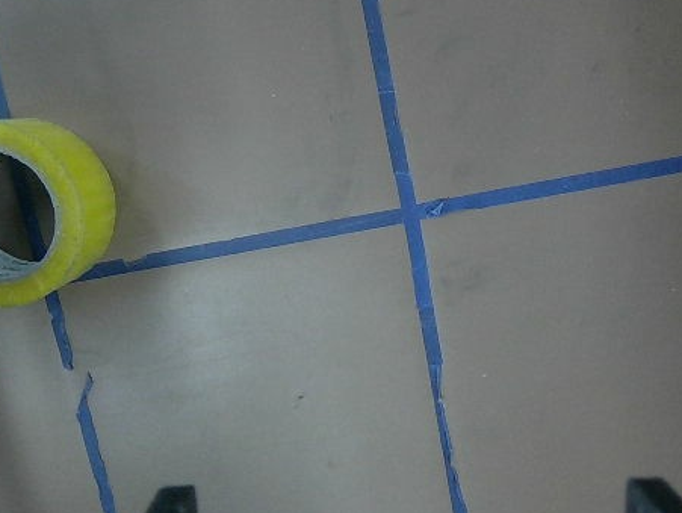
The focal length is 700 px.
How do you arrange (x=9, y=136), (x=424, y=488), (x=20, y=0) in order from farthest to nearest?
(x=424, y=488) → (x=20, y=0) → (x=9, y=136)

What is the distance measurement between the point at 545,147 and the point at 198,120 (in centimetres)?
21.6

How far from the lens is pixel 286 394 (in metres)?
0.478

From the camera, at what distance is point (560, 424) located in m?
0.466

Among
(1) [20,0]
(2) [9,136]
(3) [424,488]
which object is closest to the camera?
(2) [9,136]

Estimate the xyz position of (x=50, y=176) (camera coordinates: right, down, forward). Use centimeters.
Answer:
(-16.8, -4.7, 41.1)

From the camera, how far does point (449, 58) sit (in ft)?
1.383

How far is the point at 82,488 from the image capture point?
507mm

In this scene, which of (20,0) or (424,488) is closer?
(20,0)

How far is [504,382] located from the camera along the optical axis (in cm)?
46.3

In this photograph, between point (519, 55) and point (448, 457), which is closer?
point (519, 55)

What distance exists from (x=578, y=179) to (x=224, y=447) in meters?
0.295

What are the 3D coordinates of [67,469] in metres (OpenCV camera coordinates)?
(-0.194, 0.151, 0.504)

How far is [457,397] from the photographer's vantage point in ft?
1.535

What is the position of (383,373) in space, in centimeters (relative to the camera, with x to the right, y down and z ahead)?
(2.8, 7.7, 46.9)

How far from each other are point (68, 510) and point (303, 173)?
29.8 cm

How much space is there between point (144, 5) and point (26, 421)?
295 millimetres

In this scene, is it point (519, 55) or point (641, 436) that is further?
point (641, 436)

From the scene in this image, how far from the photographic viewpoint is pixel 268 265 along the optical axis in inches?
18.10

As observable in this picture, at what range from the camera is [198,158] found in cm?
44.9

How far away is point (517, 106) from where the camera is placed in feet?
1.393

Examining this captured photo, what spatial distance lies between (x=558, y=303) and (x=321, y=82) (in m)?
0.205

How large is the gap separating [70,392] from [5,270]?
0.099 meters
